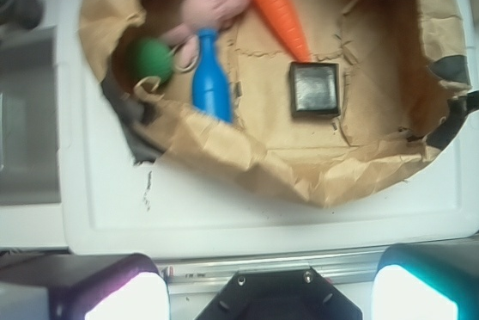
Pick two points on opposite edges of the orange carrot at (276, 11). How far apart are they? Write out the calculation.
Physical span ≈ 2.8 cm
Edge pixels: (265, 17), (293, 3)
Span in pixels = √((293 - 265)² + (17 - 3)²) = 31 px
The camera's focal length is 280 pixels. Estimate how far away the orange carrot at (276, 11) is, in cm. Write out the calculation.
Distance from the camera = focal length × physical span / span in pixels = 280 × 2.8 / 31 = 25.3 cm
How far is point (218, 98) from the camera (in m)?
0.231
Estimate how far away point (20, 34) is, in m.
0.270
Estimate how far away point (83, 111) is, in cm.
26.1
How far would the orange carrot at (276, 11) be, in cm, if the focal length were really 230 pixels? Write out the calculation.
Distance from the camera = focal length × physical span / span in pixels = 230 × 2.8 / 31 = 20.8 cm
